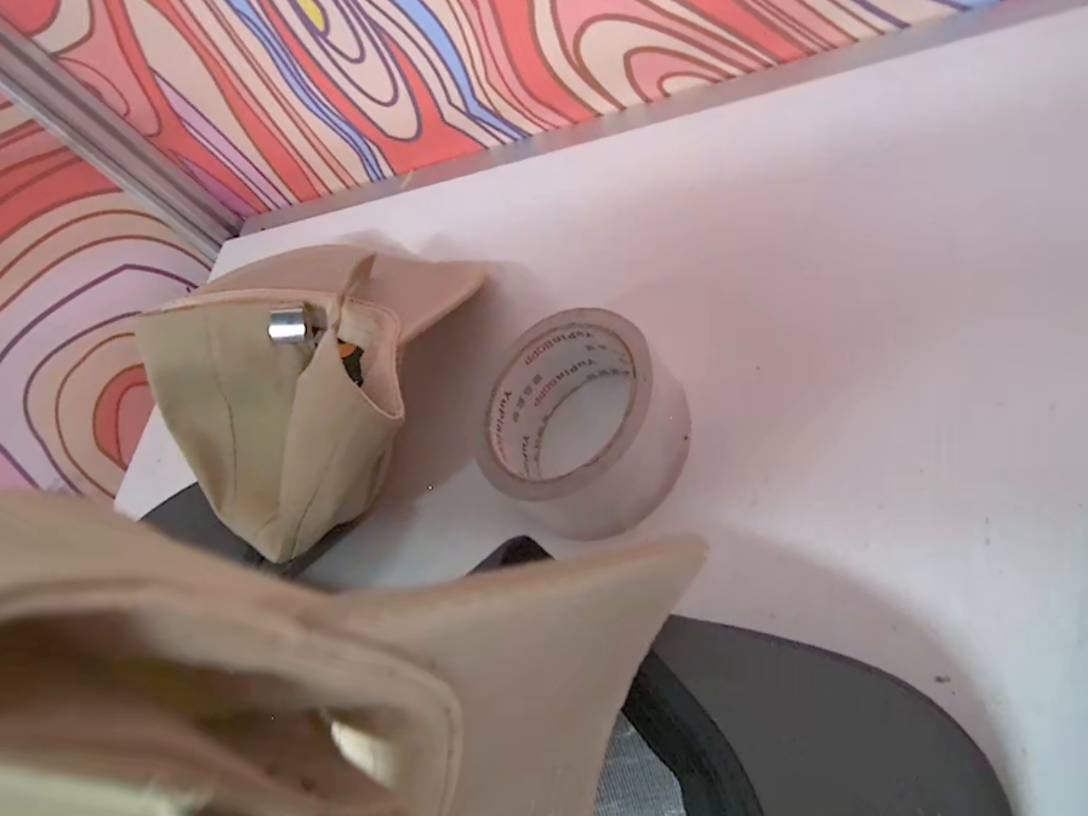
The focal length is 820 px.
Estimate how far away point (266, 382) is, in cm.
50.7
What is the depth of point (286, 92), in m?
0.63
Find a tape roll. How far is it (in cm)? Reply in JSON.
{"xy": [587, 346], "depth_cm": 41.8}
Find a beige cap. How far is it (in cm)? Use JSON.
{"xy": [232, 401], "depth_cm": 51.2}
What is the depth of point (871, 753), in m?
0.27
